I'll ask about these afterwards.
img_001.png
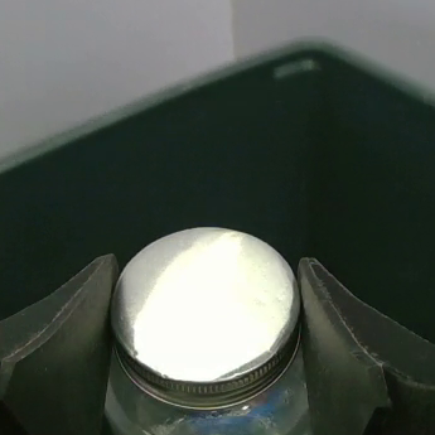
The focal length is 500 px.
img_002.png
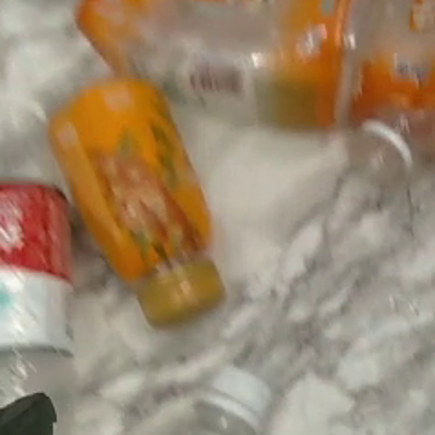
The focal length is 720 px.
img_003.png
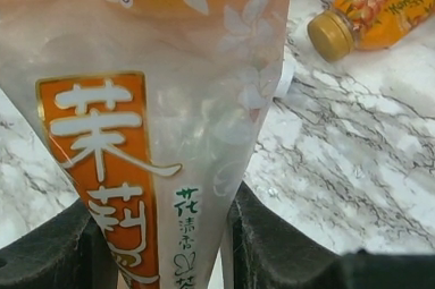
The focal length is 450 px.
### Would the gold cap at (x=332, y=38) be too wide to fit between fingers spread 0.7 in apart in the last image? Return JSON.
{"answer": true}

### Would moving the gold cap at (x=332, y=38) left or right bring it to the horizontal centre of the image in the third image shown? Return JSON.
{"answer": "left"}

